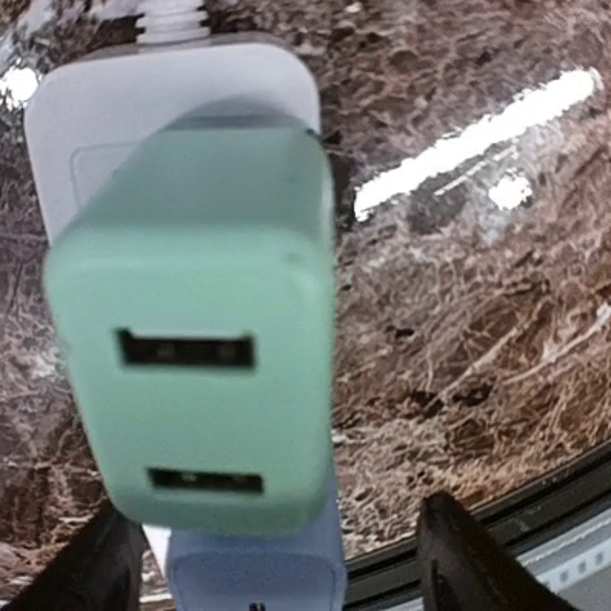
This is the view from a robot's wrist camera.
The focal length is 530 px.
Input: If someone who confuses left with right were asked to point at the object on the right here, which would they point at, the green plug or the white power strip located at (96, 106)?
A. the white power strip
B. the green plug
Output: A
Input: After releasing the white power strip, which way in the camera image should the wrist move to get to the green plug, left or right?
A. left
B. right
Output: B
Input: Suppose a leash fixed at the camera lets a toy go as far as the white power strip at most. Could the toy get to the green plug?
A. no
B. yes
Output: B
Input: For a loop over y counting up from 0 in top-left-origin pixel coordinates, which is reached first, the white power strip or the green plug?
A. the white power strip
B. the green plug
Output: A
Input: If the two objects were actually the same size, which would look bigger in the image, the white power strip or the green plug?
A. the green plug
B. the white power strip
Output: A
